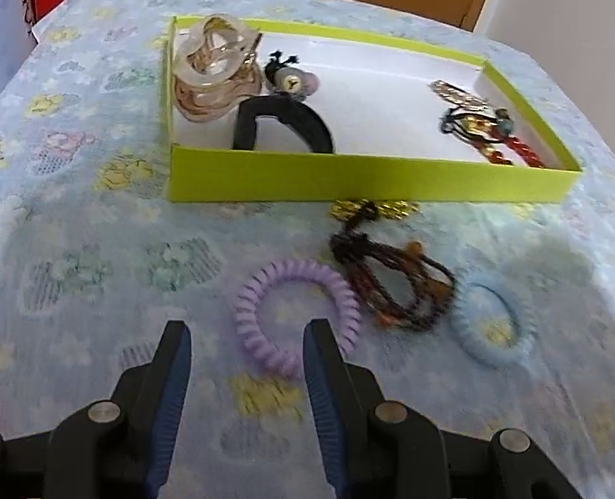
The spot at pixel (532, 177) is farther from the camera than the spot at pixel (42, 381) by 0.116 m.
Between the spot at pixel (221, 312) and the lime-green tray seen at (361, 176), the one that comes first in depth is the spot at pixel (221, 312).
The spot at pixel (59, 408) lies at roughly 0.120 m from the camera.
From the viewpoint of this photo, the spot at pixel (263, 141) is 0.227 m away.
